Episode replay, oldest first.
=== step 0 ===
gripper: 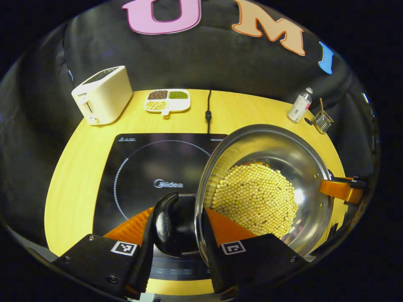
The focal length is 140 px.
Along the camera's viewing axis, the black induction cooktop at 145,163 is 0.234m out.
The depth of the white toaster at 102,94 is 0.258m.
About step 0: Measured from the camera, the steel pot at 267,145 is 0.207m away.
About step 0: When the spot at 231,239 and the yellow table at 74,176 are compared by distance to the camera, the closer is the spot at 231,239.
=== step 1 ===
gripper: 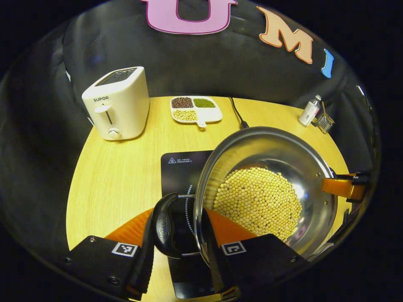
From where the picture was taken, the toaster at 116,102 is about 0.216m away.
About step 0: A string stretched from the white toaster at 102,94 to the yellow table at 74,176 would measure 0.267m.
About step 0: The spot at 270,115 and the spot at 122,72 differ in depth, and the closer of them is the spot at 122,72.
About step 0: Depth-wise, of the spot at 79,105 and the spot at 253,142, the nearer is the spot at 253,142.
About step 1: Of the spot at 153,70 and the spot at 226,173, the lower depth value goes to the spot at 226,173.
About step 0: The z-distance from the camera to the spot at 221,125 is 0.389m.
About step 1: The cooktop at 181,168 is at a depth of 0.229m.
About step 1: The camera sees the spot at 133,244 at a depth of 0.062m.
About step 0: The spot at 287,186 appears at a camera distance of 0.214m.
